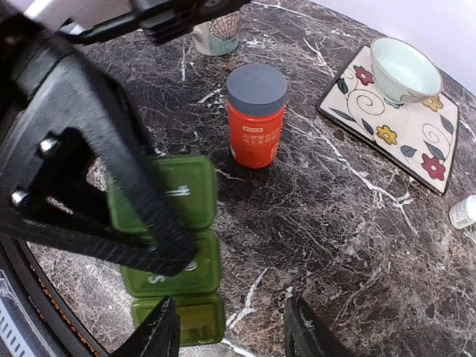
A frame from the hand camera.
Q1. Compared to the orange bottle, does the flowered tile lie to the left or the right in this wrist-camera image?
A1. right

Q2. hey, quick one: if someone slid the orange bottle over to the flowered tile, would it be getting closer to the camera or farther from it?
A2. farther

